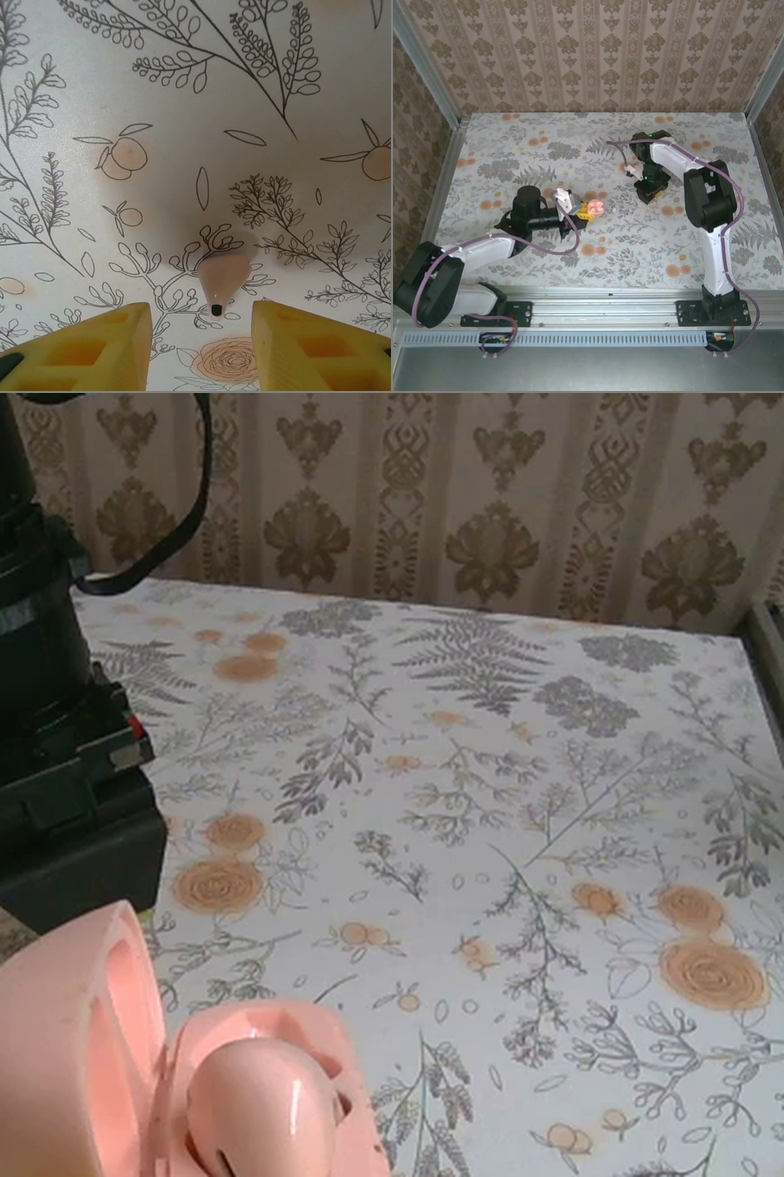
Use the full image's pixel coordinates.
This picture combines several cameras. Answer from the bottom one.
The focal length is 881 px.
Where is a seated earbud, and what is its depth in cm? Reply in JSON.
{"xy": [264, 1123], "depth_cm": 7.1}
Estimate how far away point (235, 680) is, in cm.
53.8
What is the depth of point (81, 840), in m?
0.27
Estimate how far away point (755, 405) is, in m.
0.55
